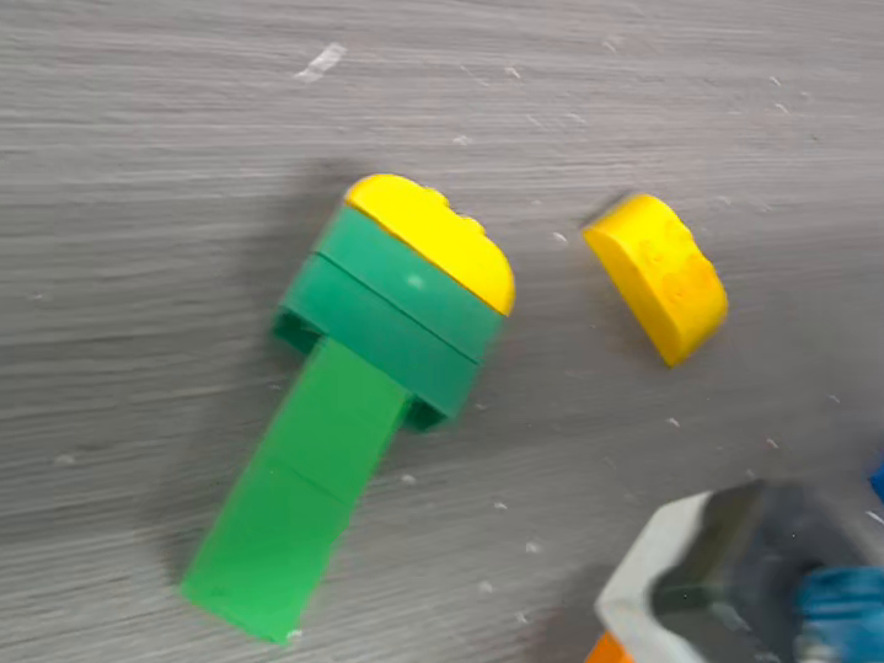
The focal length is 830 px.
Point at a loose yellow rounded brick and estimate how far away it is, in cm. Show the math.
Location: (658, 278)
Endpoints: (616, 204), (706, 340)
Apparent span = √((706 - 616)² + (340 - 204)²) = 163 px
True span ≈ 6.1 cm
Depth = focal length · true span / apparent span = 830 · 6.1 / 163 = 31.1 cm
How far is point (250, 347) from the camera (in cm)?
27.0
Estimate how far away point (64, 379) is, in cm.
24.5
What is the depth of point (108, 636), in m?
0.23
